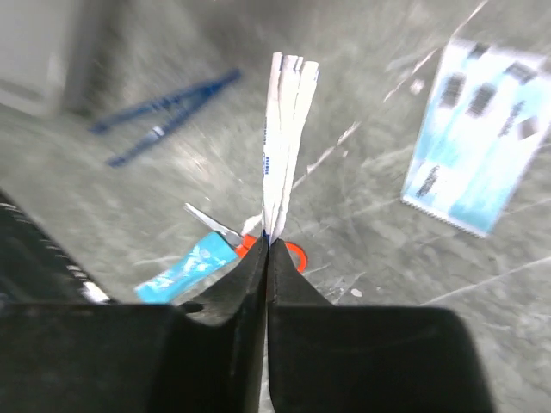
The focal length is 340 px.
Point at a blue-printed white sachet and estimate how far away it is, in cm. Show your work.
Pixel: (486, 120)
Edges: (455, 225), (508, 50)
Size in the image = √((508 - 455)² + (225 - 50)²) = 183 px
Physical size ≈ 11.2 cm
Depth = focal length · physical size / size in the image = 340 · 11.2 / 183 = 20.8 cm
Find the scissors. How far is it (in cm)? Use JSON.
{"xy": [242, 243], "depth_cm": 23.4}
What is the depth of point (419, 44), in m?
0.208
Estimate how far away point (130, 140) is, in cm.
22.9
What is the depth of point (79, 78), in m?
0.212
